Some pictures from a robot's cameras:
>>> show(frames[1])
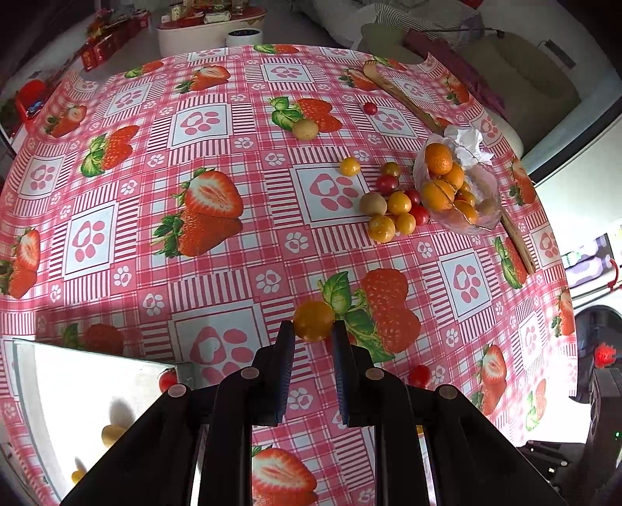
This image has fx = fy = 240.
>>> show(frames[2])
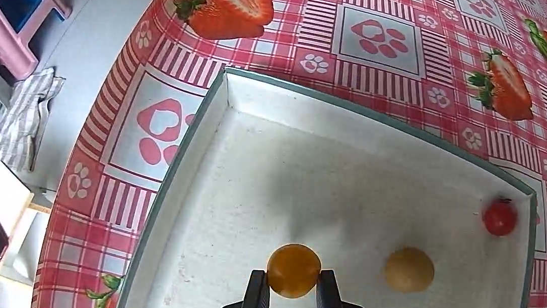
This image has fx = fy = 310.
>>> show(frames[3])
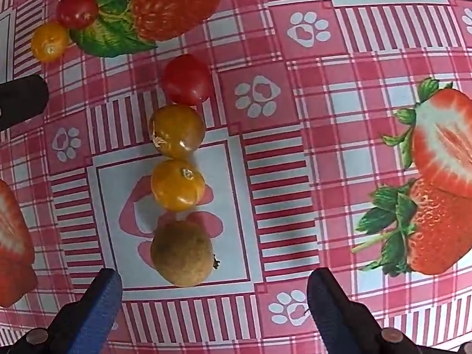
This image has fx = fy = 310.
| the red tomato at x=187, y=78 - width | 20 mm |
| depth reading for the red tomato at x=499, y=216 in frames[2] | 169 mm |
